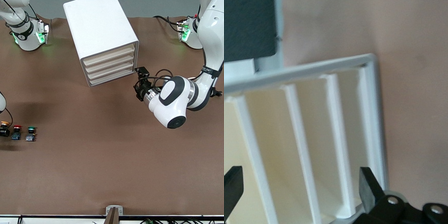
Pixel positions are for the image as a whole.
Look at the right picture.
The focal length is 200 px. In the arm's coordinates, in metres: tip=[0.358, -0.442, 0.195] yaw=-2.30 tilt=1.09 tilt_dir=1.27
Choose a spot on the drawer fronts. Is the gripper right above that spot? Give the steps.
Drawer fronts: at (302, 131)
Spot straight below the gripper: (440, 113)
Offset right in the image ~ -0.105 m
Offset up in the image ~ -0.035 m
Image right, in the arm's axes = (cos(yaw), sin(yaw)) = (cos(-2.30), sin(-2.30)) = (-0.666, -0.746)
Image up, in the arm's axes = (-sin(yaw), cos(yaw)) = (0.746, -0.666)
Move = offset right * image right + offset up * image up = -0.105 * (-0.666, -0.746) + (-0.035) * (0.746, -0.666) = (0.044, 0.102) m
Goal = tip + move = (0.358, -0.442) + (0.044, 0.102) = (0.402, -0.340) m
Distance to move = sqrt(0.044**2 + 0.102**2) = 0.111 m
Lined up (within 0.02 m)? 0.111 >= 0.02, so no
